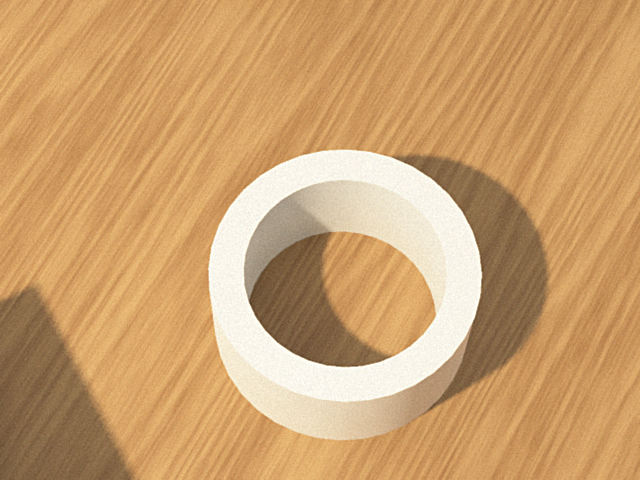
How far is the spot at (239, 164) away from the spot at (348, 201), in m?
About 0.061 m apart.
Please tell me the depth of the spot at (239, 164) as seen from the camera. Give it in m.
The spot at (239, 164) sits about 0.658 m away.
Measure how far the spot at (459, 308) and the spot at (98, 336) are from each other. Give it in m.
It comes to 0.147 m.
Say how far the spot at (275, 378) is from the spot at (362, 304). Give it in m.
About 0.076 m.
Range to the spot at (459, 308), in m?
Its depth is about 0.582 m.
Checking: how far is the spot at (362, 304) from my camera right now, in m?
About 0.633 m.
